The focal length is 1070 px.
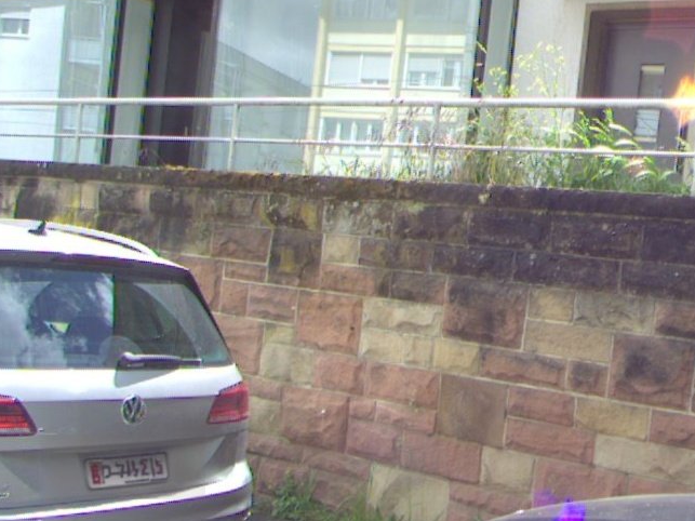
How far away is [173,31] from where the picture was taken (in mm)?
13255

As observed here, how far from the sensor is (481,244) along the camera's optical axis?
5.28 metres

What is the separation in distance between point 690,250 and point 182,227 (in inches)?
135

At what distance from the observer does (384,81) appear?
428 inches

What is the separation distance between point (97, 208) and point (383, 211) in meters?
2.48

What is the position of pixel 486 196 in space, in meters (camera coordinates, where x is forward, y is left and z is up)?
(5.32, -0.70, 0.31)

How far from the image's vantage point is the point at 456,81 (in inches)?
403

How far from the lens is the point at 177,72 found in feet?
43.5

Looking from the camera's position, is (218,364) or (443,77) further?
(443,77)

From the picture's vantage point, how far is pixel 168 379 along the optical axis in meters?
4.49

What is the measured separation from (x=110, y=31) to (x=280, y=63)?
189 centimetres

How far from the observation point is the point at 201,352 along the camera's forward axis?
460cm

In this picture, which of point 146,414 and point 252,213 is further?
point 252,213

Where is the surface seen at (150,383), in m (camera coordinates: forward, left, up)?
(4.38, 0.73, -0.47)

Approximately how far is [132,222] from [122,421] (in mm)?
3080

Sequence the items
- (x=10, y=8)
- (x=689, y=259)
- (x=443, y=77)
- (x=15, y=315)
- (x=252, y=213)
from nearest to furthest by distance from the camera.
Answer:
(x=15, y=315) < (x=689, y=259) < (x=252, y=213) < (x=443, y=77) < (x=10, y=8)

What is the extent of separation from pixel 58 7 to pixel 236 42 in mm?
2992

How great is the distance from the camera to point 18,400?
402cm

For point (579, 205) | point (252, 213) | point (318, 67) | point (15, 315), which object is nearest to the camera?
point (15, 315)

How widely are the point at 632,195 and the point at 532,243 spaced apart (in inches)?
22.4

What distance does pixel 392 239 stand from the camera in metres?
5.73

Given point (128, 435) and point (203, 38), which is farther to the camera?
point (203, 38)

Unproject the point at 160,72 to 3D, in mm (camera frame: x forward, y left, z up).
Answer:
(13210, 2029, 2043)
